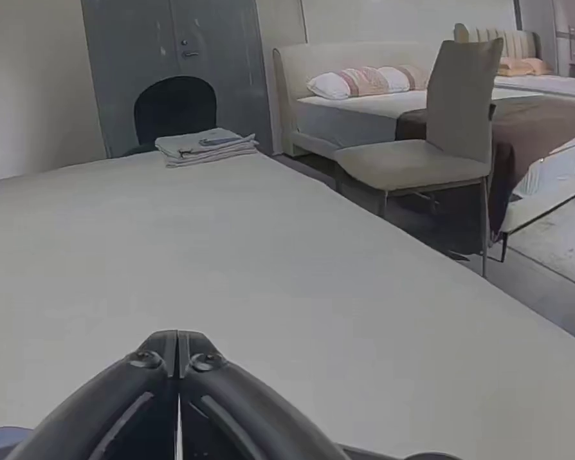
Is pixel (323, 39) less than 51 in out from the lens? no
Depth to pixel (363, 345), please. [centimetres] About 37.7 cm from the camera.
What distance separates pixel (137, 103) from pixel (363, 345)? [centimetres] My estimate is 198.2 cm.
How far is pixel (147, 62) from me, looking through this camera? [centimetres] The camera is 254.1 cm from pixel (147, 62).
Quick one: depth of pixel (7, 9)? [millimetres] The depth is 1865 mm.
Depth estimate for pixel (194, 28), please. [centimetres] It's roughly 259.6 cm from the lens.
